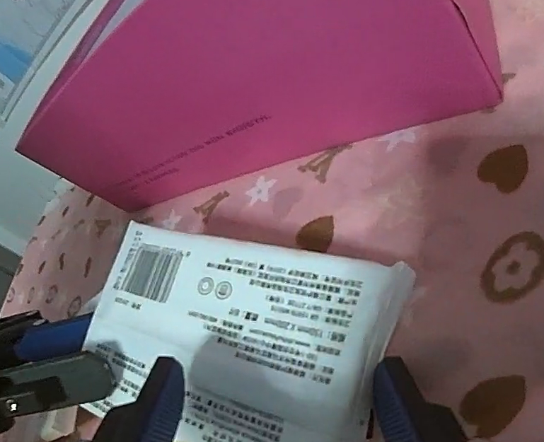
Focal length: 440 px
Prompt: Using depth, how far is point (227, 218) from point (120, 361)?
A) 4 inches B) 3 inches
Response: A) 4 inches

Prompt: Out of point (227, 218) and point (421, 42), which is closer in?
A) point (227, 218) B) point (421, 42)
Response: B) point (421, 42)

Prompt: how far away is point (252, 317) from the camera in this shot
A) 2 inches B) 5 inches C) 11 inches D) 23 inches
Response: B) 5 inches

